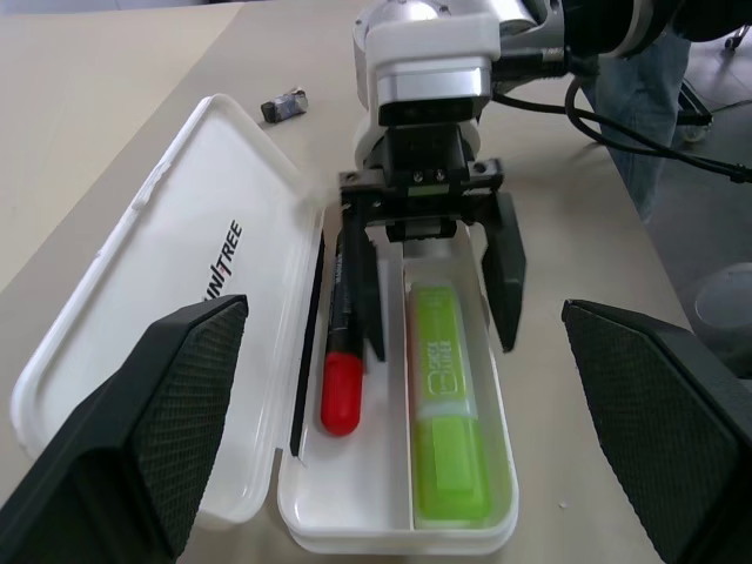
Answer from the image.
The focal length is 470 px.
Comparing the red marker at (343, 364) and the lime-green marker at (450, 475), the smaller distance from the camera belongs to the lime-green marker.
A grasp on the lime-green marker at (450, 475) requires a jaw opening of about 2.5 centimeters.
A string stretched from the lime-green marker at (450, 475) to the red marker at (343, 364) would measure 6.2 centimeters.
